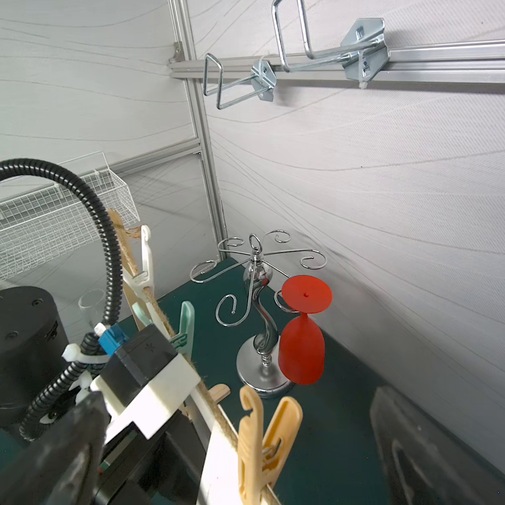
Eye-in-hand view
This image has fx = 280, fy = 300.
**Is the pointing axis of your fingers within 3.2 centimetres of the yellow peg at (264, 441)? Answer in JSON.**
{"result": false}

**please estimate depth for the yellow peg at (264, 441)
Give it in centimeters. Answer in JSON.**
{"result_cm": 15.1}

